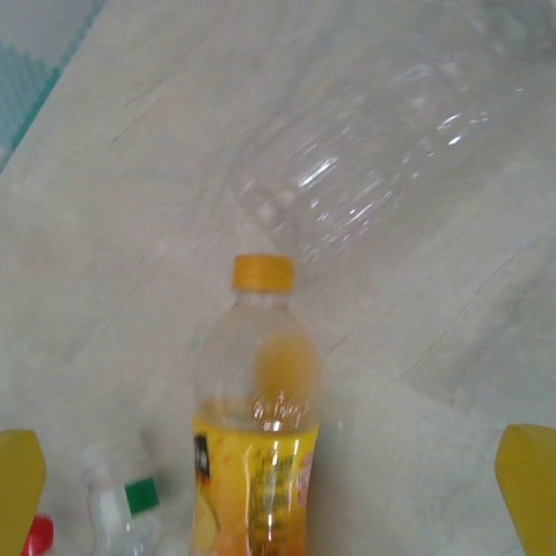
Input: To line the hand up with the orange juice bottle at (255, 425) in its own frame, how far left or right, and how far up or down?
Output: Left 0.4 centimeters, down 7.4 centimeters.
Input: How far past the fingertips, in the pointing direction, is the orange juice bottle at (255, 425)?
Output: 8.4 centimeters.
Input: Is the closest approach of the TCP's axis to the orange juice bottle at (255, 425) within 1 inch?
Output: No.
